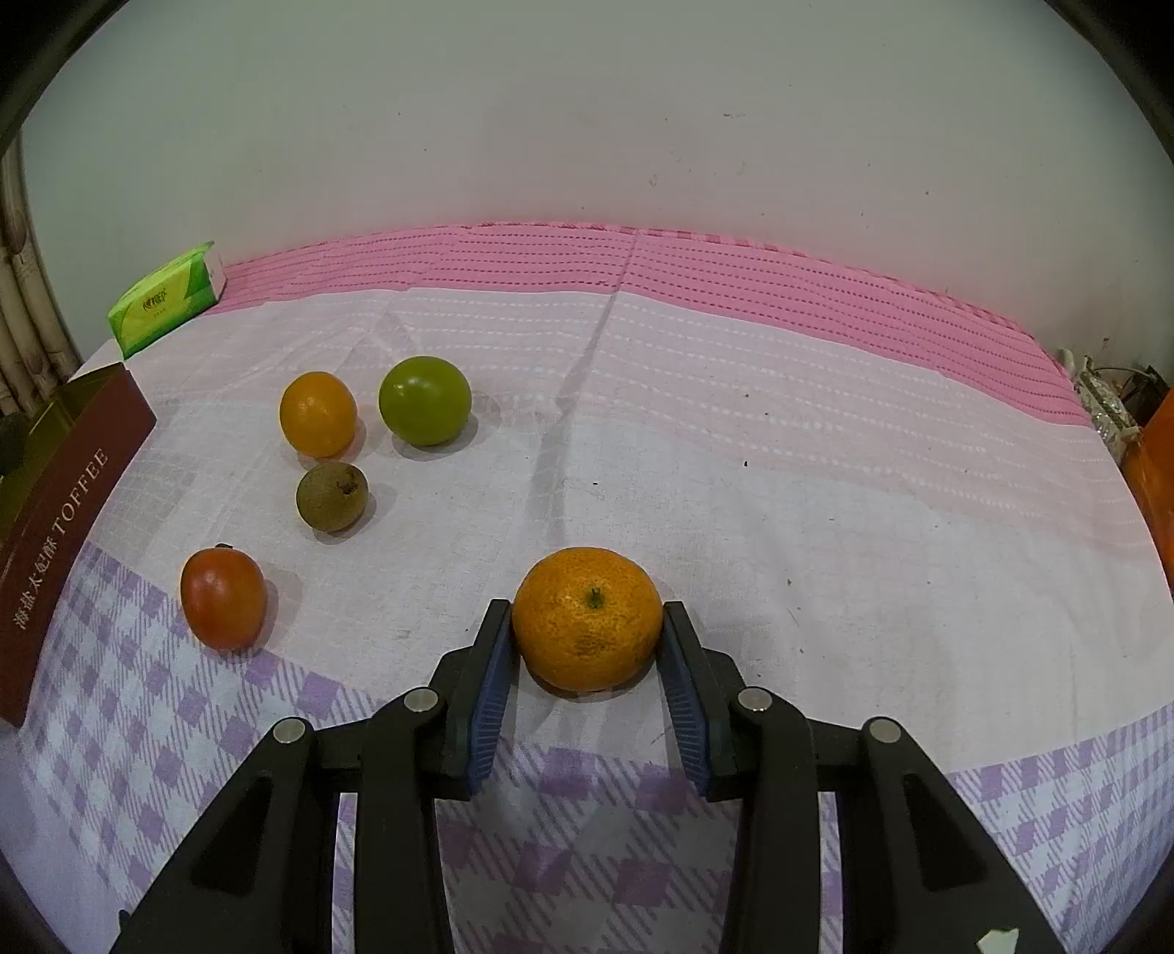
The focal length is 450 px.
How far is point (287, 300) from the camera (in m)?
0.29
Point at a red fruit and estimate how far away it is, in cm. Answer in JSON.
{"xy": [223, 598], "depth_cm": 10.2}
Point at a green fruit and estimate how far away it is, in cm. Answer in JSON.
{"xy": [425, 400], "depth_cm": 15.6}
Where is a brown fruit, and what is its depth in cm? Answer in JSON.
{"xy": [332, 495], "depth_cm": 13.5}
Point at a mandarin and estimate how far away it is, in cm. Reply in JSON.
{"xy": [587, 624], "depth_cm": 10.1}
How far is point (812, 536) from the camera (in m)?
0.15
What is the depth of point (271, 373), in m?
0.22
